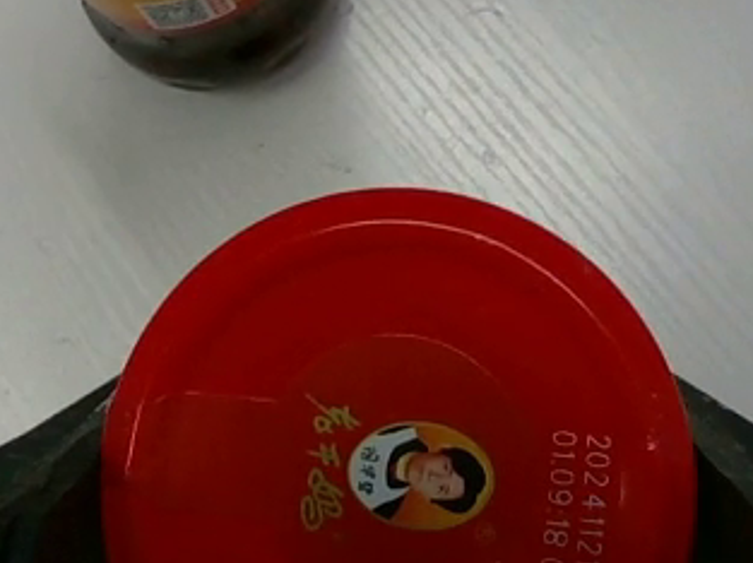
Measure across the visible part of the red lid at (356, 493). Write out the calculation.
Actual size ≈ 5.7 cm
Edges: (104, 493), (694, 493)
Apparent size = 694 - 104 = 590 px
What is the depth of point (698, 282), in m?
0.235
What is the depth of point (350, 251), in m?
0.109
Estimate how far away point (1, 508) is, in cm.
8.6
